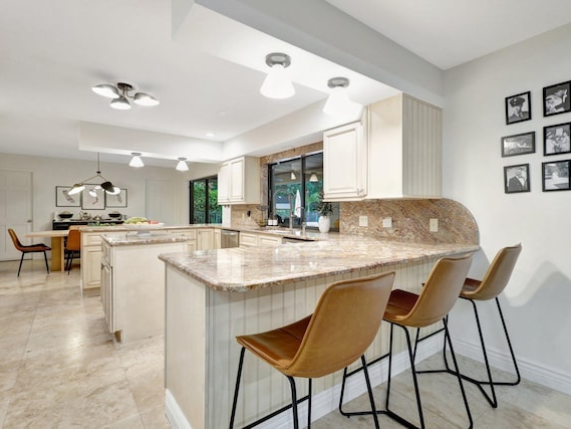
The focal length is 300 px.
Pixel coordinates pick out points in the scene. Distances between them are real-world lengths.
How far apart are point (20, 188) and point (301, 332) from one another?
8.50 meters

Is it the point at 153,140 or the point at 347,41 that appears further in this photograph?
the point at 153,140

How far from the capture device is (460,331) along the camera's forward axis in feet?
8.32

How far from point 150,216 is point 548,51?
8.73m

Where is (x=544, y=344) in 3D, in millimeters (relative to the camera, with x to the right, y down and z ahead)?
(1814, 906, 2071)

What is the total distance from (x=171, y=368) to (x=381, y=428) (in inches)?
48.0

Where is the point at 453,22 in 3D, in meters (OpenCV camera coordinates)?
(1.11, -1.26, 1.97)

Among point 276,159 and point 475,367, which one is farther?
point 276,159

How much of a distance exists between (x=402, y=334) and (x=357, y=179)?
4.51 feet

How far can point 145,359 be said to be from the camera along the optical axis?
242 cm

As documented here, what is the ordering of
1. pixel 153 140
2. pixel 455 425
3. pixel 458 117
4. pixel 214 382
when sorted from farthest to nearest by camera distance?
1. pixel 153 140
2. pixel 458 117
3. pixel 455 425
4. pixel 214 382

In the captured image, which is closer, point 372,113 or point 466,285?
point 466,285

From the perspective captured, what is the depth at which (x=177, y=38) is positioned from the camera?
5.25 feet

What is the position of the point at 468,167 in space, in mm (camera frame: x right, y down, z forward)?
(1515, -391, 2467)

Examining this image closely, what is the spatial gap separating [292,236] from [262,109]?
1.59 meters

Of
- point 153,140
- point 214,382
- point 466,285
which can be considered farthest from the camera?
point 153,140

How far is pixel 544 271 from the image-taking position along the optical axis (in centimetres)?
207

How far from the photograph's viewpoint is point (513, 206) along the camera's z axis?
222 cm

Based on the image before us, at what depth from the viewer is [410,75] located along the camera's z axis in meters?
2.34

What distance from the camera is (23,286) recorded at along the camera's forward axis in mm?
4607

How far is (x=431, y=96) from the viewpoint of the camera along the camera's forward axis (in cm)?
251

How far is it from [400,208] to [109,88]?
9.40 ft

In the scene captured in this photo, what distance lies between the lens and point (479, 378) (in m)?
2.13
